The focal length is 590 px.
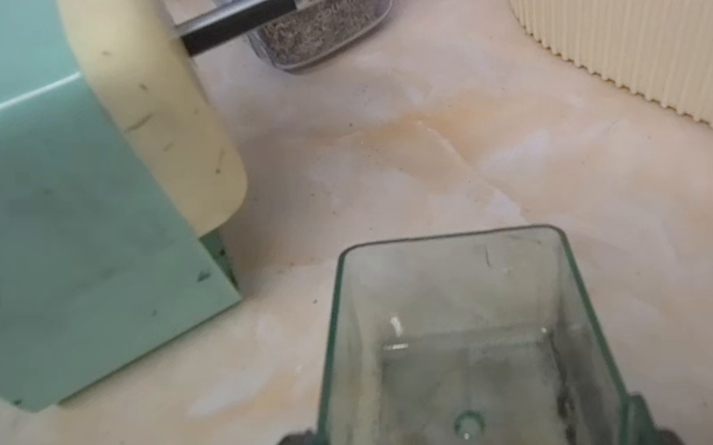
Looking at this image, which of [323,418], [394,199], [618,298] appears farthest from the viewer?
[394,199]

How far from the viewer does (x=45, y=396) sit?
0.154 metres

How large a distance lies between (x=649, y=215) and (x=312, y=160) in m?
0.101

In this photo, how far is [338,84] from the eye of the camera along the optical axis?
0.203 m

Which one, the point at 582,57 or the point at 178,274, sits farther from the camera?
the point at 582,57

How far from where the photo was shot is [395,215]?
0.170 metres

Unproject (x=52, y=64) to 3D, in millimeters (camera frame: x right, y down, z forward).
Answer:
(-46, -24, 100)

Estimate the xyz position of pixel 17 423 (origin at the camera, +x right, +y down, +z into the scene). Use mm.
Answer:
(-76, 42, 162)

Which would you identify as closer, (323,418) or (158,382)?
(323,418)

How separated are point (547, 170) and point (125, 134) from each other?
111 millimetres

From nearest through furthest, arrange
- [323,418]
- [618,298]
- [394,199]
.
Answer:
[323,418]
[618,298]
[394,199]

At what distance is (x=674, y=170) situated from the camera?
0.157m

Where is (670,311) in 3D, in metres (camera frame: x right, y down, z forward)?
(0.078, 0.021, 0.137)

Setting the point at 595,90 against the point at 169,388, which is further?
the point at 595,90

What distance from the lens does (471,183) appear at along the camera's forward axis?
0.171 metres

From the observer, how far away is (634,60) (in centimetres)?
16.5

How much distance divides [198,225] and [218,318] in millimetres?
40

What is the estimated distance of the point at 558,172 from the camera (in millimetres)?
166

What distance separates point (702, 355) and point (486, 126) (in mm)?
87

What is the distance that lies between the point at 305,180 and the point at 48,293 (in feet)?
0.239

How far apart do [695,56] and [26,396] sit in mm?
182

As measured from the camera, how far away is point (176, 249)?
136 millimetres

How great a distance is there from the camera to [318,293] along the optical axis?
0.162 metres
